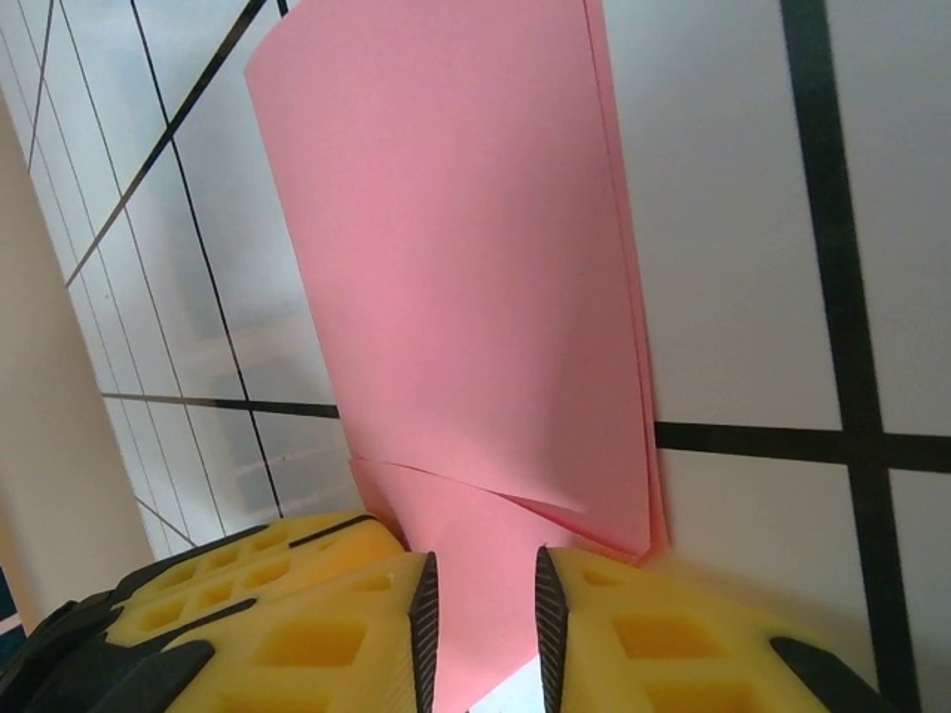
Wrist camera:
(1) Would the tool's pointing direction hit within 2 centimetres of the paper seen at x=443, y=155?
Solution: no
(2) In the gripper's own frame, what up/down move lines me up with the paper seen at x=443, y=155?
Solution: up by 0.059 metres
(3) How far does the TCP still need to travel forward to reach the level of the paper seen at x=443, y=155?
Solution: 0.038 metres
